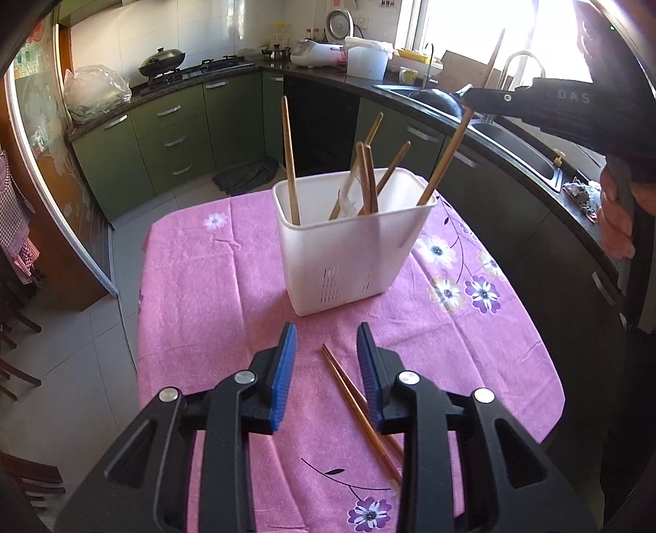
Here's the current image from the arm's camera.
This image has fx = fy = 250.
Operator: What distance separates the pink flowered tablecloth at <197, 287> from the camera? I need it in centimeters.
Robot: 31.8 cm.
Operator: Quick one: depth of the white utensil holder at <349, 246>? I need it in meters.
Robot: Depth: 0.216 m.
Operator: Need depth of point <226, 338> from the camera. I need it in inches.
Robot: Looks like 11.0 in.
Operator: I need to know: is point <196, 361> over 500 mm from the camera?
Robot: no
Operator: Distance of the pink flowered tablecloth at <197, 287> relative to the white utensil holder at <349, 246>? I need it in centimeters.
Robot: They're about 22.7 cm apart.
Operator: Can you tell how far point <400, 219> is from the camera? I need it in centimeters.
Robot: 21.0 cm from the camera.
